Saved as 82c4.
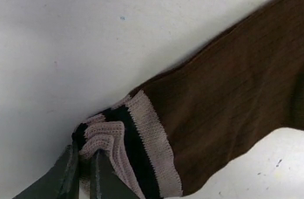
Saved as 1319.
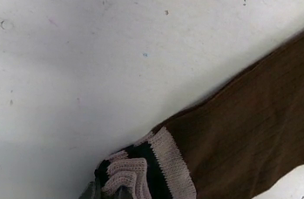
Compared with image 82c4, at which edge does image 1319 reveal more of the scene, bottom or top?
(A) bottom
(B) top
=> B
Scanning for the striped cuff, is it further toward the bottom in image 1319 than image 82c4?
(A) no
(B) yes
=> B
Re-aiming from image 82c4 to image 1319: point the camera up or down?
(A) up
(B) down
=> A
